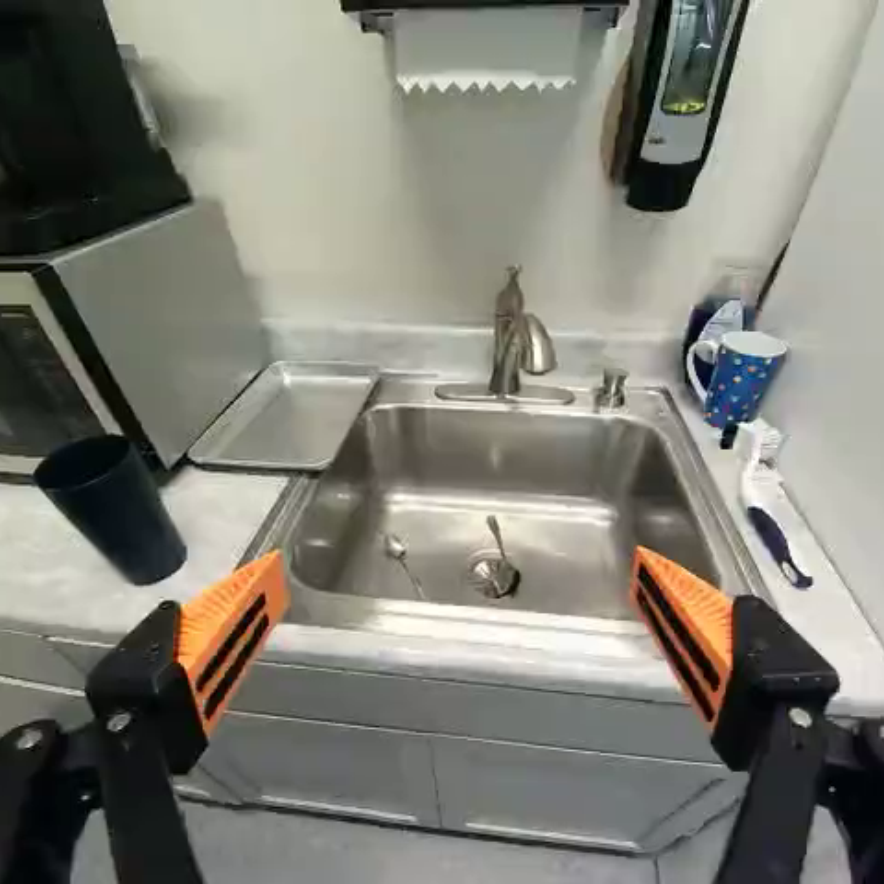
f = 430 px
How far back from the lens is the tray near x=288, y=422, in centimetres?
around 73.2 cm
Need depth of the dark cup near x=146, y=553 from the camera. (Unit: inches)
around 18.2 in
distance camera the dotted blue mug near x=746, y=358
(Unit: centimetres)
around 60.7 cm
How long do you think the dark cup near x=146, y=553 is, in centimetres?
around 16.9 cm
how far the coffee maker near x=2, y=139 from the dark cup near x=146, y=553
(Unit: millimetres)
around 493 mm
